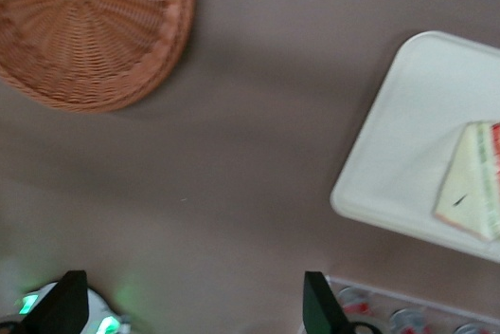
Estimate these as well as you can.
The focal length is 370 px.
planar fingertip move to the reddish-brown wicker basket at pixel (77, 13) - Left 17 cm; up 18 cm.
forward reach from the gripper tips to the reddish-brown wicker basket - 33 cm.
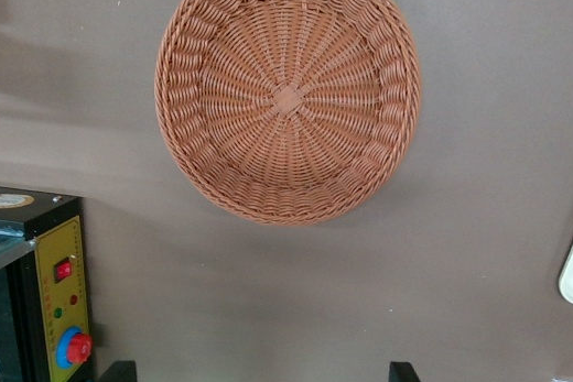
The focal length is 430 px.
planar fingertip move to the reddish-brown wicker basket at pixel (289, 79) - Right 0 cm; up 17 cm.
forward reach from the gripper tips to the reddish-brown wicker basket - 37 cm.
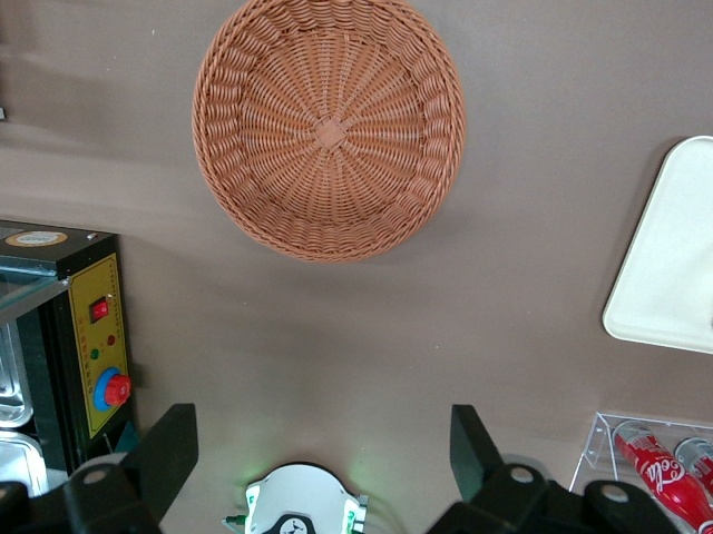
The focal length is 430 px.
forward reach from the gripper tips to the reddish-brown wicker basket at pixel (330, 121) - 37 cm.
